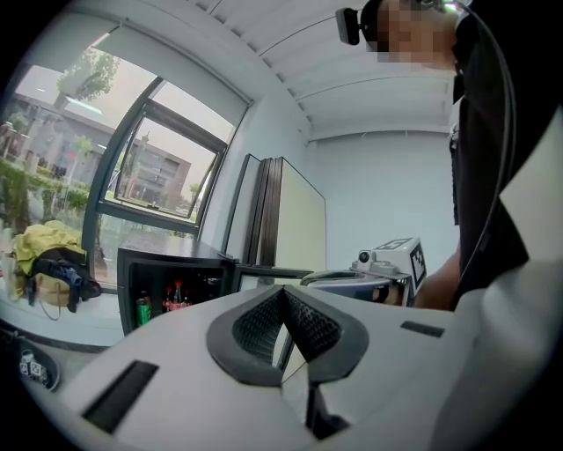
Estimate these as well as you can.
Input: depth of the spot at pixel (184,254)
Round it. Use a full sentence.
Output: Seen from the camera, the spot at pixel (184,254) lies at a depth of 15 inches.
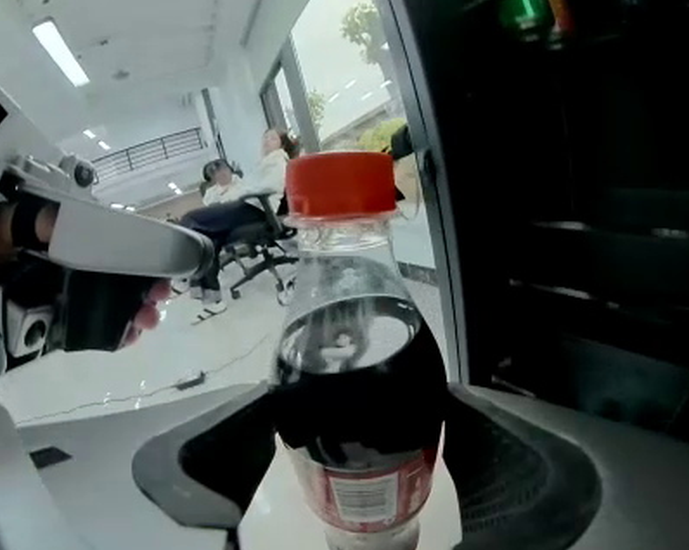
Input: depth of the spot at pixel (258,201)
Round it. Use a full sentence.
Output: Seen from the camera, the spot at pixel (258,201) lies at a depth of 62 inches.
